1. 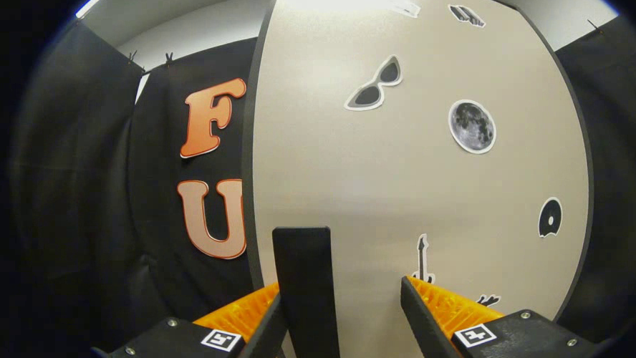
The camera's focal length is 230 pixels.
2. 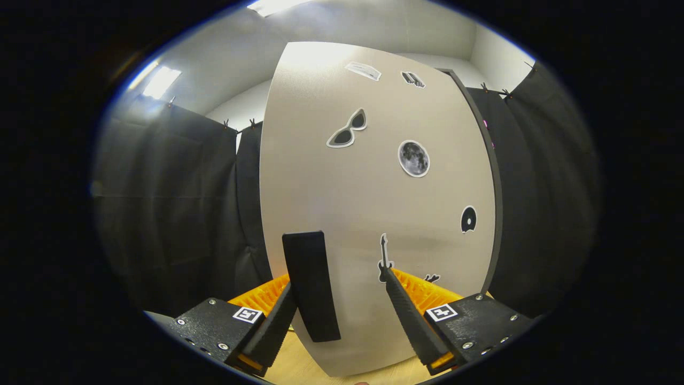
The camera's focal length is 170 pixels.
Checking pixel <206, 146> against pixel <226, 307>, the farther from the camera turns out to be pixel <206, 146>.
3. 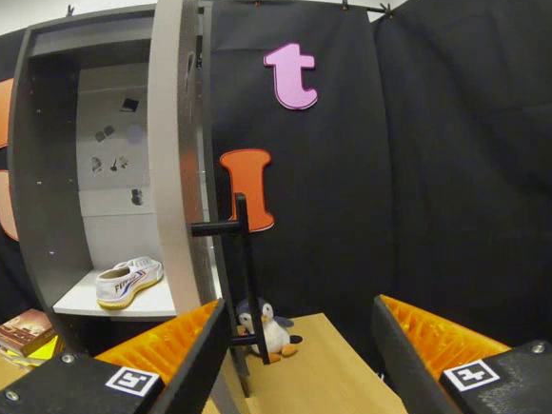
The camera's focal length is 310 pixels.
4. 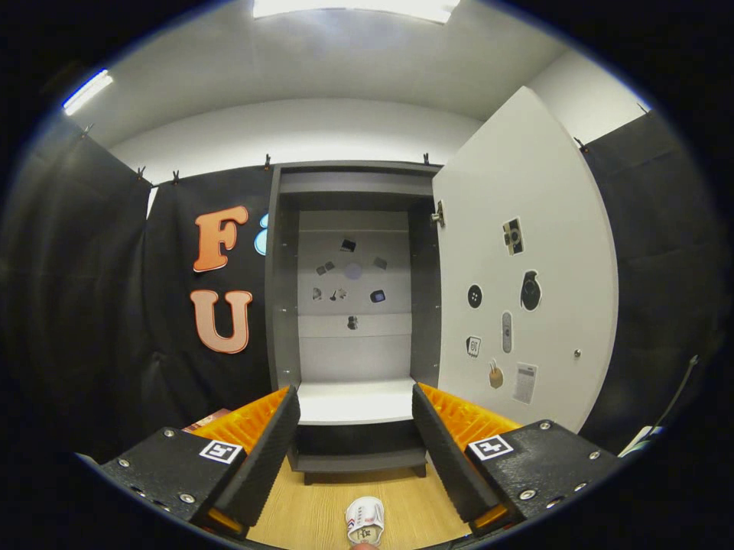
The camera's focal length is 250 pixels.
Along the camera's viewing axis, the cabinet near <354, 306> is 77.5 centimeters out.
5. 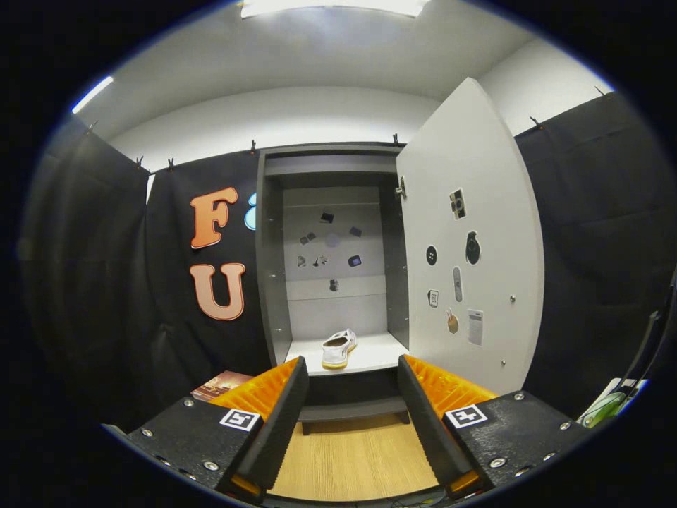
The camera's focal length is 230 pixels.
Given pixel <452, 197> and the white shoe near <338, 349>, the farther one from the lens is the white shoe near <338, 349>.
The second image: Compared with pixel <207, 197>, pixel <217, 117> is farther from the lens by 53.1 centimeters.
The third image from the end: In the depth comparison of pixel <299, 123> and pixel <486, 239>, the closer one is pixel <486, 239>.
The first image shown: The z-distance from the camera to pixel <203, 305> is 78.7 centimeters.
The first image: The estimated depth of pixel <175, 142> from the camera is 82.6 centimeters.
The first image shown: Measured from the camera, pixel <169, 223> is 81.5 centimeters away.
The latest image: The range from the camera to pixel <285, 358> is 59.2 centimeters.
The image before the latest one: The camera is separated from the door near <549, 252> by 21.1 centimeters.
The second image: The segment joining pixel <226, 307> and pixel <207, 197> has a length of 110.8 centimeters.
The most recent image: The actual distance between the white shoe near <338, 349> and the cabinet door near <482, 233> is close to 45.4 centimeters.
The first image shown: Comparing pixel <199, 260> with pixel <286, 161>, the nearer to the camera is pixel <286, 161>.
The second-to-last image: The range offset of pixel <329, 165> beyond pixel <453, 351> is 7.3 centimeters.
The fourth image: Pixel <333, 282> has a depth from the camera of 78.3 centimeters.
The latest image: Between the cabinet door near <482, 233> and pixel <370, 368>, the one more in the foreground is the cabinet door near <482, 233>.
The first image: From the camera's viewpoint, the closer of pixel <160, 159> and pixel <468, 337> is pixel <468, 337>.
